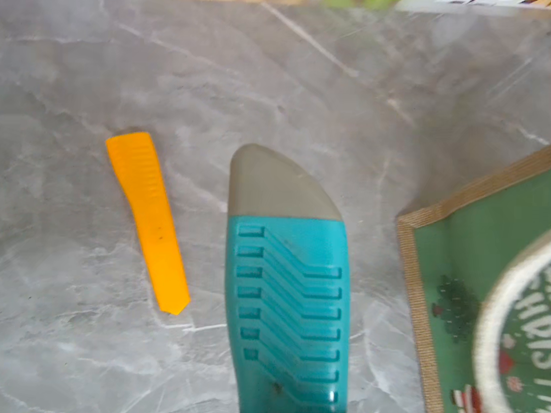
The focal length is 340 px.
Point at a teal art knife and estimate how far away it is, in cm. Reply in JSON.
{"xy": [288, 303], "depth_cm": 8.6}
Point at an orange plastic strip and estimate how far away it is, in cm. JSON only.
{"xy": [149, 221], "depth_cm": 25.9}
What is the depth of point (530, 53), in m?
0.45
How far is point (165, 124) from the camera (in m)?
0.30
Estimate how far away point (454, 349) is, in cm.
28.9
